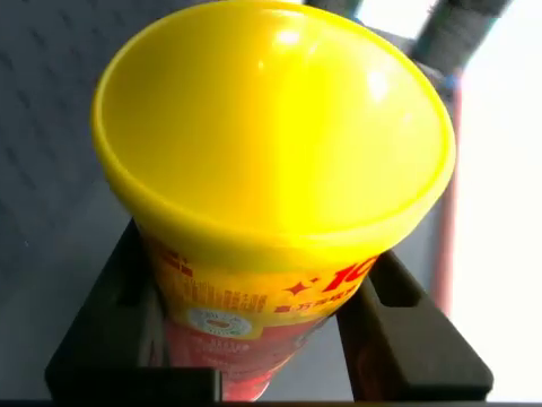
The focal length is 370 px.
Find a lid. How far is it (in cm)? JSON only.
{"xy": [274, 135], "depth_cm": 6.3}
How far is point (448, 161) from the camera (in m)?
0.063
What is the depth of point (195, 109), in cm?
6.4
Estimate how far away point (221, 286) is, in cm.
6.6
